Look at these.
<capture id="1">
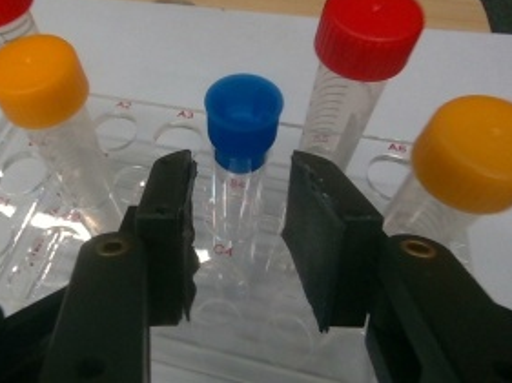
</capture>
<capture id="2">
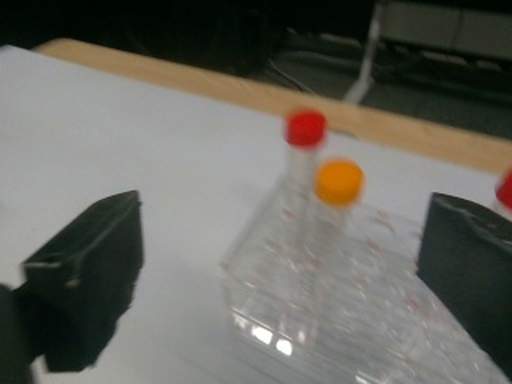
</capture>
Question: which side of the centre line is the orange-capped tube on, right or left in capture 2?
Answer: Right.

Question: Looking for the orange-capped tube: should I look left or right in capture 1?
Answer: Left.

